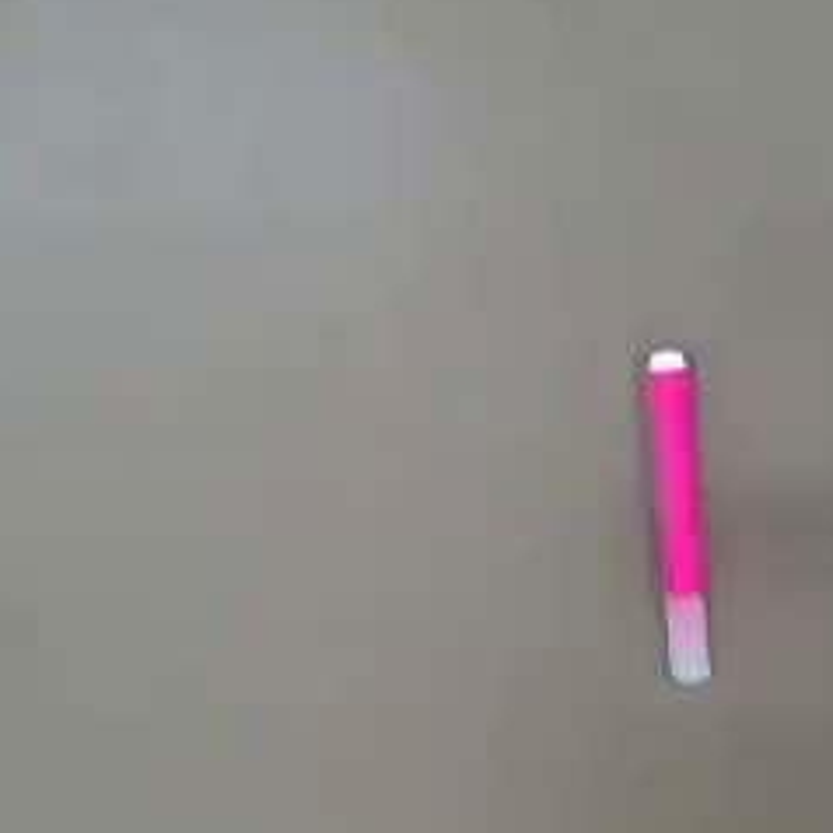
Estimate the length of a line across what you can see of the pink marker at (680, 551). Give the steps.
Physical span ≈ 13.5 cm
Edge pixels: (670, 350), (688, 682)
Span in pixels = sqrt((688 - 670)^2 + (682 - 350)^2) = 332 px
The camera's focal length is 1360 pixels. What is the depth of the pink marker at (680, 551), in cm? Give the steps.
Depth = focal length * physical span / span in pixels = 1360 * 13.5 / 332 = 55.3 cm
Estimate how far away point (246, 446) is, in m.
0.55
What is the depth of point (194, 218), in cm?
52.6
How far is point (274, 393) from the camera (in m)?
0.54
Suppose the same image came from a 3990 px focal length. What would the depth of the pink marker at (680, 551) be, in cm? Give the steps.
Depth = focal length * physical span / span in pixels = 3990 * 13.5 / 332 = 162.2 cm
